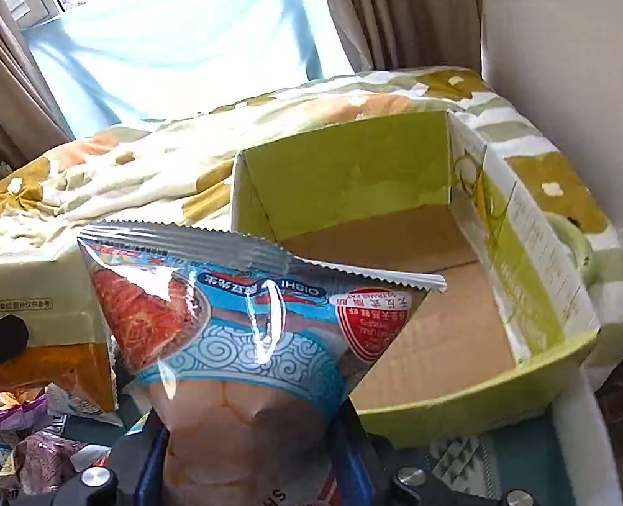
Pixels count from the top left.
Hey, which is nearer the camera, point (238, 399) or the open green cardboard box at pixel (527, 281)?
point (238, 399)

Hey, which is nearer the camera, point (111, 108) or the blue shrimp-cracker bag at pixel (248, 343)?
the blue shrimp-cracker bag at pixel (248, 343)

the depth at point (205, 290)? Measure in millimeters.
roughly 92 mm

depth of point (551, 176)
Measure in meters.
roughly 0.669 m

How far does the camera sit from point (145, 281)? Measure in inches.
roughly 3.6 in

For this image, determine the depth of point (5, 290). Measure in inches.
roughly 5.0 in

